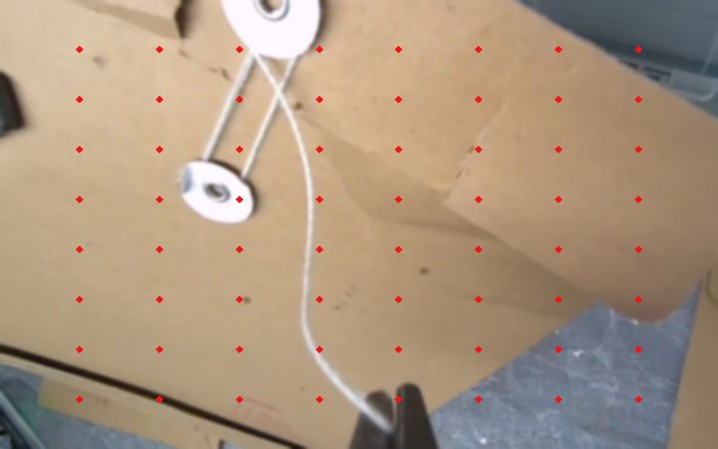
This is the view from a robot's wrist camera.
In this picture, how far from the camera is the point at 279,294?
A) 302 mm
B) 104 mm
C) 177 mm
C) 177 mm
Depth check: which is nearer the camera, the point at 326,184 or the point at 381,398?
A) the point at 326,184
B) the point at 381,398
B) the point at 381,398
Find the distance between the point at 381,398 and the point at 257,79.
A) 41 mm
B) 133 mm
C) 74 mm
C) 74 mm
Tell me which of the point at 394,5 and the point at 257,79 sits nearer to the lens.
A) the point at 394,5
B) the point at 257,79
A) the point at 394,5
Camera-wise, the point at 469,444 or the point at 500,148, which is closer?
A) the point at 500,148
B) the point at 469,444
A) the point at 500,148
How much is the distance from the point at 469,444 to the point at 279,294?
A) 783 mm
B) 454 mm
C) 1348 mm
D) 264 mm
D) 264 mm
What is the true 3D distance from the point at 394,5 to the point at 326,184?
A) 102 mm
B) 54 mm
B) 54 mm
